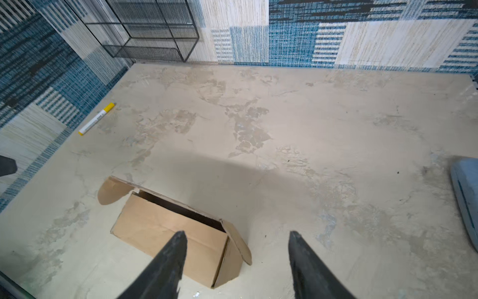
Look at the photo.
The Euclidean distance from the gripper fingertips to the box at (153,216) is 6 in.
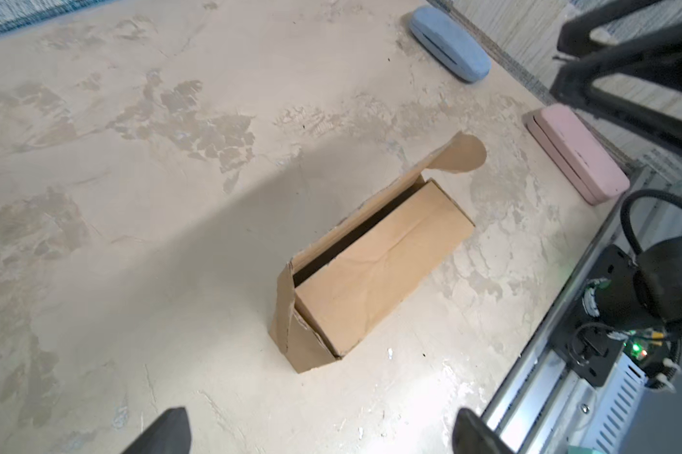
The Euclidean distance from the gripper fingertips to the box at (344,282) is 5 in.
